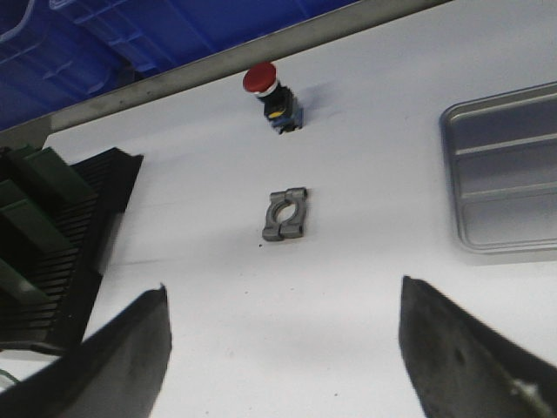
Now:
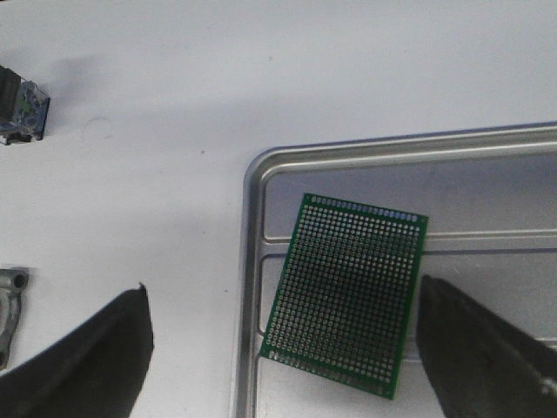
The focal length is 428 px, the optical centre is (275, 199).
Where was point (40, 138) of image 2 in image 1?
[300, 127]
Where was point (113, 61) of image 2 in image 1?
[339, 83]
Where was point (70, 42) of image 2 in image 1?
[310, 78]
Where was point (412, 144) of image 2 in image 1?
[546, 88]
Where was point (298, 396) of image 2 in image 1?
[492, 221]
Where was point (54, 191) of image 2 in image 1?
[315, 151]
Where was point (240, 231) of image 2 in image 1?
[439, 151]
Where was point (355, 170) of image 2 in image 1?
[510, 108]
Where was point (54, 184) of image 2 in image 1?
[314, 148]
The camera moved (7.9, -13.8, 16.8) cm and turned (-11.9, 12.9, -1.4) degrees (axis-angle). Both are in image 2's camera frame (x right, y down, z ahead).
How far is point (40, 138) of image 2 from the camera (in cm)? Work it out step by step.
Match in image 1: (300, 127)
Lens distortion: small
With the camera's turn undone = (300, 127) rotated by (11.9, -12.9, 1.4) degrees = (204, 28)
Parallax in x = 204 - 40 = 164 px
Pixels from centre = 204 - 275 = -71 px
Depth = (focal length * move right - pixels from centre * move ahead) / parallax = (428 * 7.9 - (-71) * 16.8) / 164 = (3381.2 - (-1192.8)) / 164 = 4574 / 164 = 27.9 cm
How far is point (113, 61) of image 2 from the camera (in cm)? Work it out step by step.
Match in image 1: (339, 83)
Lens distortion: small
With the camera's turn undone = (339, 83) rotated by (11.9, -12.9, 1.4) degrees = (247, -18)
Parallax in x = 247 - 113 = 134 px
Pixels from centre = 247 - 275 = -28 px
Depth = (focal length * move right - pixels from centre * move ahead) / parallax = (428 * 7.9 - (-28) * 16.8) / 134 = (3381.2 - (-470.4)) / 134 = 3851.6 / 134 = 28.7 cm
